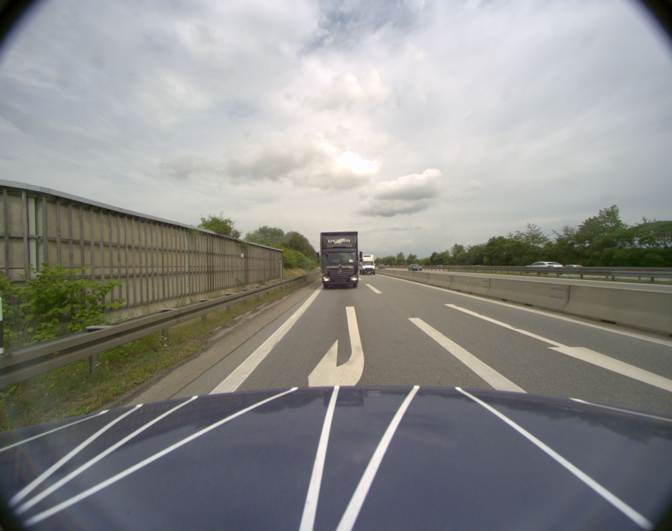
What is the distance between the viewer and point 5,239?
4023mm

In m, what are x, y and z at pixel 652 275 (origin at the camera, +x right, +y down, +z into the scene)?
(18.52, 0.42, 13.88)

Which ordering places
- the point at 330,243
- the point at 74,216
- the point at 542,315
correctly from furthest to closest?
the point at 330,243 → the point at 542,315 → the point at 74,216

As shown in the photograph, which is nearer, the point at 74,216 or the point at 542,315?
the point at 74,216

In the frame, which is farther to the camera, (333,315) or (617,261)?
(617,261)

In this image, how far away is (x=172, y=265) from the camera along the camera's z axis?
7.76m

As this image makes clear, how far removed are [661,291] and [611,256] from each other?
136 feet

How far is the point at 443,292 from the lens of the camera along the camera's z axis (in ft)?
42.3

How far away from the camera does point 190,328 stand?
574cm

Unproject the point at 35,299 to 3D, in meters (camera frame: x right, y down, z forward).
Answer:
(-5.14, 0.54, 4.02)

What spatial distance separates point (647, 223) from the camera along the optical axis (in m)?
36.3

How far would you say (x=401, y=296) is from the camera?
1160cm

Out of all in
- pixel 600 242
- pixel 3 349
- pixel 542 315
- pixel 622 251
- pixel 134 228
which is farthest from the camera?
pixel 600 242

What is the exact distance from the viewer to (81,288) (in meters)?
4.81

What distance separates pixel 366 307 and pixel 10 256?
861 centimetres

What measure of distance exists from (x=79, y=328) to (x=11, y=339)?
1083mm

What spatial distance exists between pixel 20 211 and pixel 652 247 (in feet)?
189

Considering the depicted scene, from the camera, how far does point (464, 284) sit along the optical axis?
12.3 metres

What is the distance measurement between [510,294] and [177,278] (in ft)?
39.3

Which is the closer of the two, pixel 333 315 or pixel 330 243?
pixel 333 315

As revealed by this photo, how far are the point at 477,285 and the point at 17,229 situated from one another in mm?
14072

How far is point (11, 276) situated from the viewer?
13.4 ft

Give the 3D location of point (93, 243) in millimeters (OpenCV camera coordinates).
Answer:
(-5469, -552, 5302)
